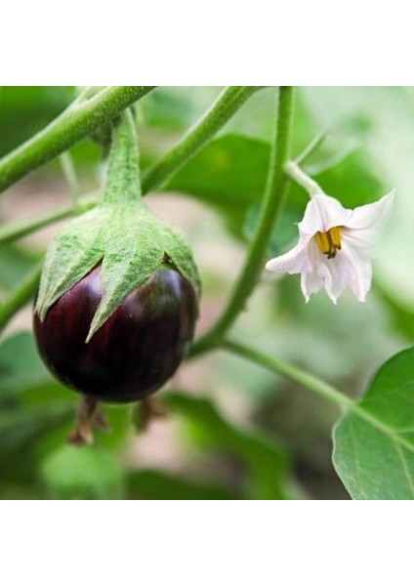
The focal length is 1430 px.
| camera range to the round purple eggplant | 44.5 centimetres |
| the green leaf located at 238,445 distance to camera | 68.3 centimetres |
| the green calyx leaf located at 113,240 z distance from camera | 45.2 centimetres |
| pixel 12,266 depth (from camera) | 70.5 centimetres |
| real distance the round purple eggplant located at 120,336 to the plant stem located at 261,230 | 8.6 centimetres |
